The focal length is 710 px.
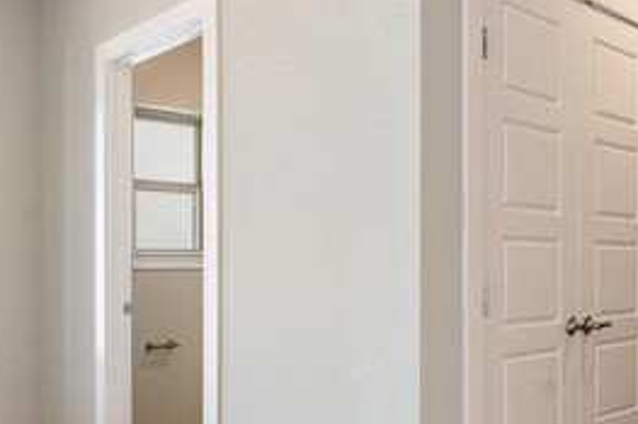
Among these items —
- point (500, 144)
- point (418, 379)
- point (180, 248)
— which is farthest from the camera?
point (180, 248)

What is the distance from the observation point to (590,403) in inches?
108

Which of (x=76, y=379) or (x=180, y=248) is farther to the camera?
(x=180, y=248)

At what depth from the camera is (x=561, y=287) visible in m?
2.61

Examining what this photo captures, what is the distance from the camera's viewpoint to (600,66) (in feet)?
9.45

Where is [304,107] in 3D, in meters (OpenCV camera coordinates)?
(-0.06, -0.33, 2.36)

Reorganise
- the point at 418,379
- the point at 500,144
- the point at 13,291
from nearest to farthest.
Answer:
the point at 418,379
the point at 500,144
the point at 13,291

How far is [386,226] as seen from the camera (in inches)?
82.3

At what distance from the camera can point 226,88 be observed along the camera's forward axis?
2.65 m

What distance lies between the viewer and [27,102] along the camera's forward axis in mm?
3717

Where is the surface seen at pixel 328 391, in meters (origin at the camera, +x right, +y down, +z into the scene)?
(0.02, 0.56, 2.22)

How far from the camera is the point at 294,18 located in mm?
2412

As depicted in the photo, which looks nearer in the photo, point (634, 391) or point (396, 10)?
point (396, 10)

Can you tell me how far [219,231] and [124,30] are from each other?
118 cm

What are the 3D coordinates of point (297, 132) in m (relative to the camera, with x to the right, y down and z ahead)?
(-0.09, -0.26, 2.38)

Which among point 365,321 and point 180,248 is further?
point 180,248

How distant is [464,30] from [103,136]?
5.86 ft

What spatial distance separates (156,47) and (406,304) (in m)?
1.75

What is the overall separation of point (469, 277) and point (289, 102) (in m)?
0.81

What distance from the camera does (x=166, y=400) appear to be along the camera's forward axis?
170 inches

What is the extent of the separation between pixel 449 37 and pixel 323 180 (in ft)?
1.78

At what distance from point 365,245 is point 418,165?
0.29m

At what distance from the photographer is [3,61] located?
3645mm
